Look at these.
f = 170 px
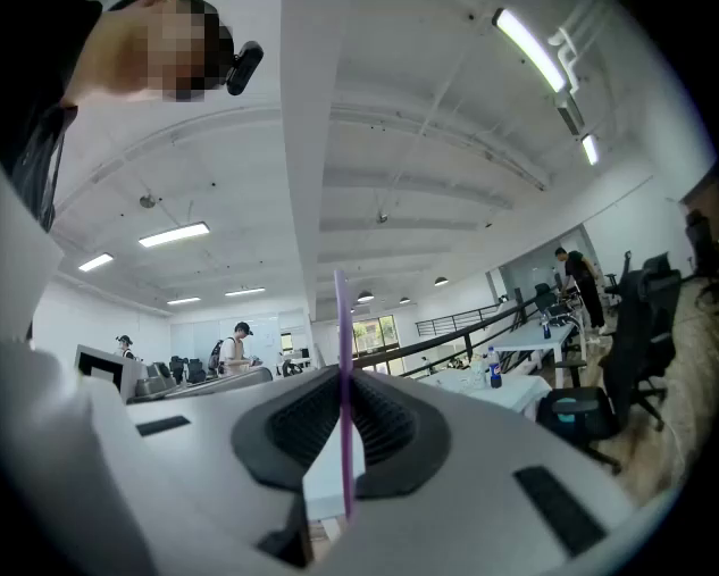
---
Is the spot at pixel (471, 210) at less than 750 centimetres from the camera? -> Yes
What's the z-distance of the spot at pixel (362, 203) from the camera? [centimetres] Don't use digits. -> Three hundred nine centimetres
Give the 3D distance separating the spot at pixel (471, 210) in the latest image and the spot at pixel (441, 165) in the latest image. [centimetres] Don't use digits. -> Two hundred nineteen centimetres
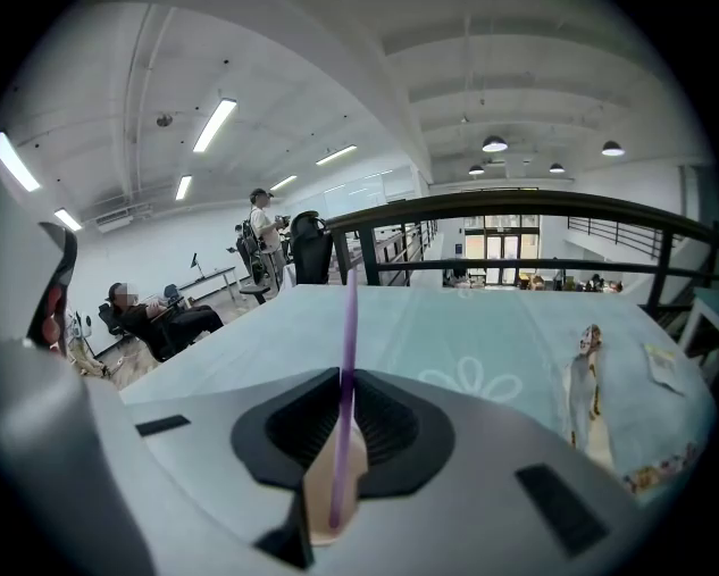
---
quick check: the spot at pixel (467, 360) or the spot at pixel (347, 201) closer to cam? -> The spot at pixel (467, 360)
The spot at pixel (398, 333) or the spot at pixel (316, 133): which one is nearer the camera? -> The spot at pixel (398, 333)
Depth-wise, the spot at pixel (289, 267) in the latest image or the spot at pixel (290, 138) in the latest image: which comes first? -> The spot at pixel (289, 267) in the latest image
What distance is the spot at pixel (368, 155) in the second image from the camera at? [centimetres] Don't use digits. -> Three hundred eighty-three centimetres
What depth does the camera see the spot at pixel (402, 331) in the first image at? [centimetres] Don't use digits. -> Six hundred ninety-four centimetres
